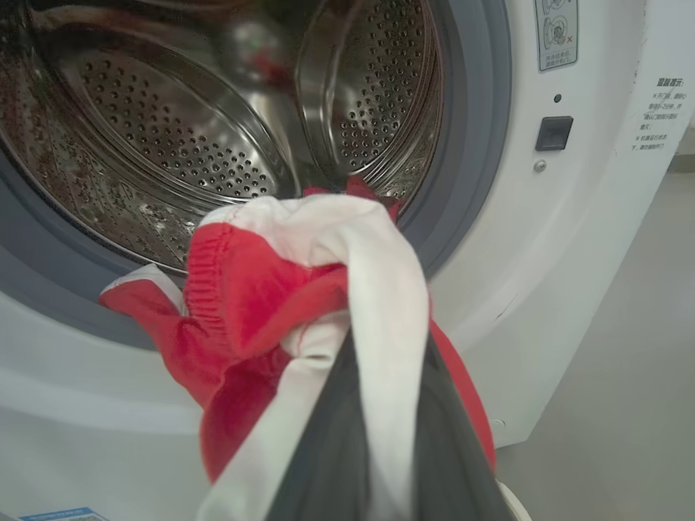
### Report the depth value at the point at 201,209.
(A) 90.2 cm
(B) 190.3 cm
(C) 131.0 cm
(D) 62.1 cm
D

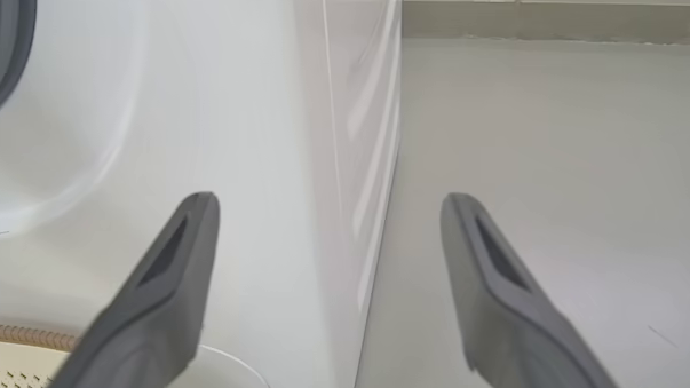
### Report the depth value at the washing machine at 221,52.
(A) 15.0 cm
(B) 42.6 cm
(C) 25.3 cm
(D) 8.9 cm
C

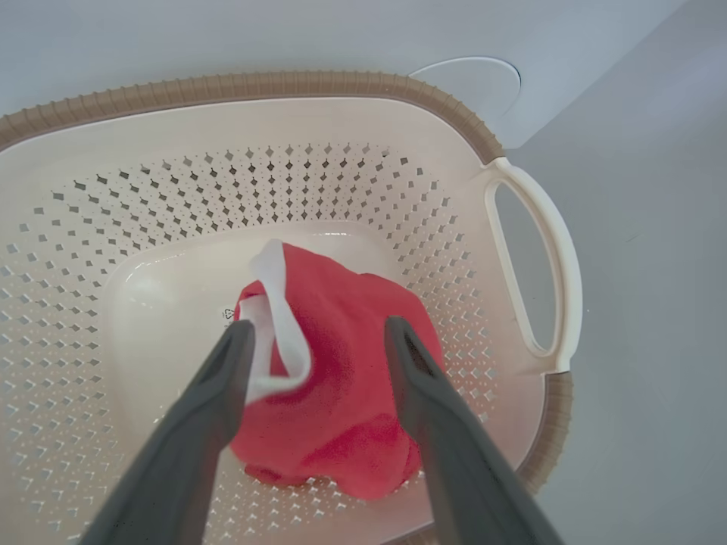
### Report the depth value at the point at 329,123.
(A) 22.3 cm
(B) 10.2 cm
A

